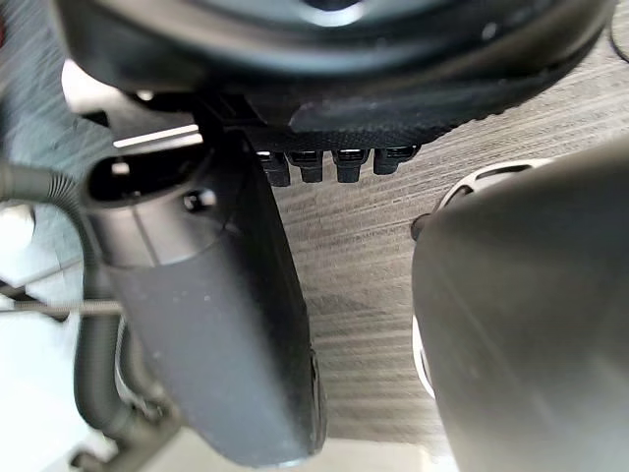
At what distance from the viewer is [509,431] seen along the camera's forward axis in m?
0.048

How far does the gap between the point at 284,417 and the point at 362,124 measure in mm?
74

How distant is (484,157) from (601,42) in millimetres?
244

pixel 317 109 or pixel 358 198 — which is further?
pixel 358 198

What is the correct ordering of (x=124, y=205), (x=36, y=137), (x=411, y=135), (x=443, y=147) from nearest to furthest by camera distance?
(x=124, y=205)
(x=411, y=135)
(x=443, y=147)
(x=36, y=137)

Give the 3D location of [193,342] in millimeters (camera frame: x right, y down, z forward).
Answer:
(-27, 22, 63)

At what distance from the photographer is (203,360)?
0.213 feet

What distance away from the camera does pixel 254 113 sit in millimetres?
64

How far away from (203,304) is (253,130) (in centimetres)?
4.3

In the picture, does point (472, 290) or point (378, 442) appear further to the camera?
point (378, 442)

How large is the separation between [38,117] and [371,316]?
4.059 feet

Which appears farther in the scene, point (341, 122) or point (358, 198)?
point (358, 198)

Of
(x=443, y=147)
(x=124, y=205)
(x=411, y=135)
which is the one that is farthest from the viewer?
(x=443, y=147)

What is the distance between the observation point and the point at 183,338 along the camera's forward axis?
6.2 cm

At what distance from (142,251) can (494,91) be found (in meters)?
0.072

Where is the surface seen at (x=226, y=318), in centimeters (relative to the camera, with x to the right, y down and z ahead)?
(-2.0, 1.7, 6.3)

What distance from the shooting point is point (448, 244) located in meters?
0.086

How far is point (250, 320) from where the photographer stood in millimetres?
66

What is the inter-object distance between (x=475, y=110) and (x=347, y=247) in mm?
601

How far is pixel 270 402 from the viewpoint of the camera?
74 millimetres

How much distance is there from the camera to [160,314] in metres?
0.059

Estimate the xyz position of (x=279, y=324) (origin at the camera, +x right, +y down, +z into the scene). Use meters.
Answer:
(-0.010, 0.021, 0.074)

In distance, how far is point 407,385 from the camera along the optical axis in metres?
0.663
